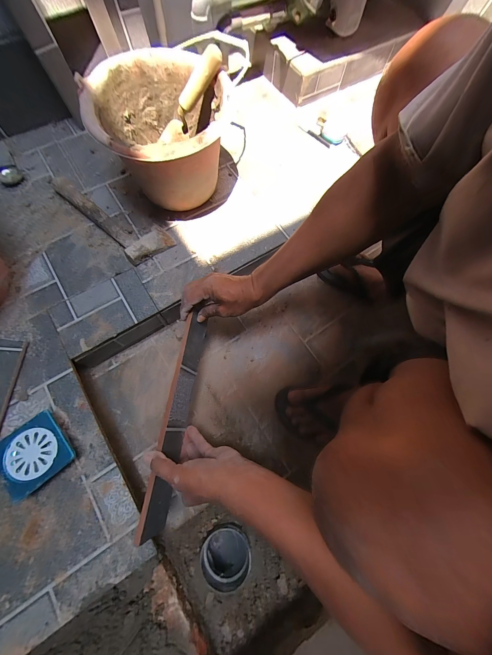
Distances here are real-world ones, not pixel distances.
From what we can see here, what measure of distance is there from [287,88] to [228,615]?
1285 millimetres

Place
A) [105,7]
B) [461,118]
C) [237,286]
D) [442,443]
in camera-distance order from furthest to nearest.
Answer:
[105,7] → [237,286] → [461,118] → [442,443]

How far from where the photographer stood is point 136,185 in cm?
64.2

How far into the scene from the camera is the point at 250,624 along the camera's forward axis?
460 mm

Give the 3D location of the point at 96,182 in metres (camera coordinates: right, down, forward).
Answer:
(-0.380, -0.371, 0.648)

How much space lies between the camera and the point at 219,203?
648mm

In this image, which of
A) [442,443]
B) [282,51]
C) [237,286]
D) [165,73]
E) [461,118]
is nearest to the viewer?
[442,443]

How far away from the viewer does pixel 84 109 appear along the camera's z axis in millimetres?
463

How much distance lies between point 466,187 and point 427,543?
240 mm

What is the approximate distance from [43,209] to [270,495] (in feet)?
2.569

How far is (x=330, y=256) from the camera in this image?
393 mm

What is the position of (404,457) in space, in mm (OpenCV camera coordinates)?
(99, 82, 159)

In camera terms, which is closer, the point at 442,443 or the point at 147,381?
the point at 442,443

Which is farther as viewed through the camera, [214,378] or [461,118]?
[214,378]

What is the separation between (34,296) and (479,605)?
0.731 m

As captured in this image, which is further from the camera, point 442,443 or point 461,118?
point 461,118

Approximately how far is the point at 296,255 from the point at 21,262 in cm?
60.4

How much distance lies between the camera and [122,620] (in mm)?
399

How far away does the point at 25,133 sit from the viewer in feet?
2.241

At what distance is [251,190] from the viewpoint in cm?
67.5

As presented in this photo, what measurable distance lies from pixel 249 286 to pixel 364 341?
360 mm

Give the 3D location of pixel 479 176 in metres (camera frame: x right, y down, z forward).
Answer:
(0.165, -0.107, 0.180)

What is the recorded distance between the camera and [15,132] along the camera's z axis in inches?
27.02
